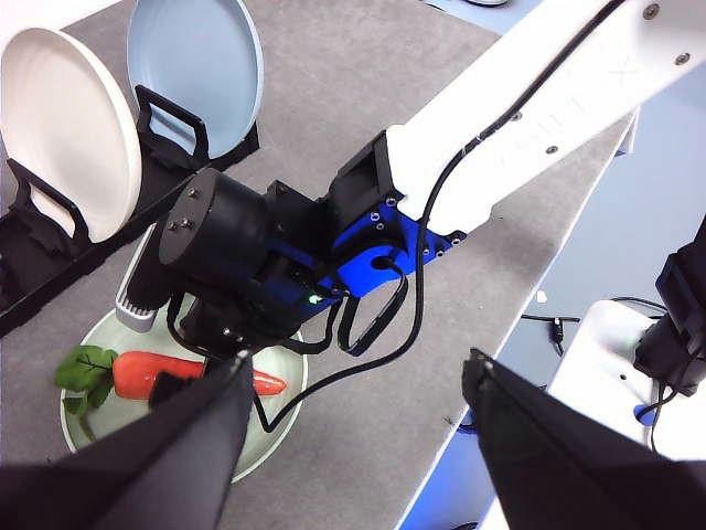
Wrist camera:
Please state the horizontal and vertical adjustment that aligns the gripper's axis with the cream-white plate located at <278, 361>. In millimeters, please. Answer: left: 76; down: 172
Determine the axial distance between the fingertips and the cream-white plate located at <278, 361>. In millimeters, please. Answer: 285
